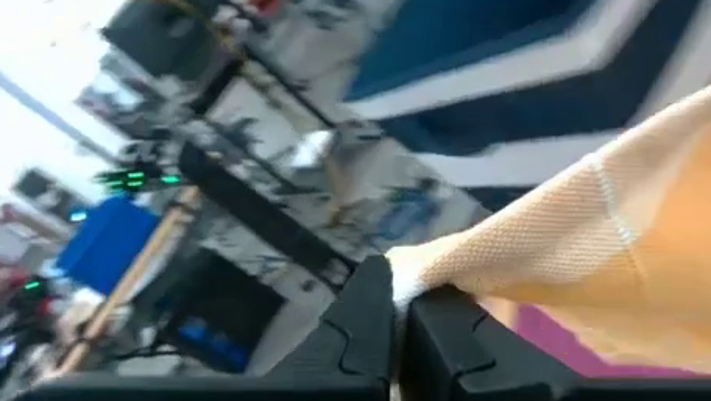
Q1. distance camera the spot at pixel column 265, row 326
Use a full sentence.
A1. Measured from the camera, the spot at pixel column 265, row 326 is 2619 millimetres away.

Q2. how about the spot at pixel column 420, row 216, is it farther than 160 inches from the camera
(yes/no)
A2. No

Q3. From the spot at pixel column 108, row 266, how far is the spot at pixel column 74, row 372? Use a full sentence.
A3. In the real scene, the spot at pixel column 108, row 266 and the spot at pixel column 74, row 372 are separated by 442 millimetres, point to point.

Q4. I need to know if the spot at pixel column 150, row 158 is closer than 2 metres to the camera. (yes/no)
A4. No

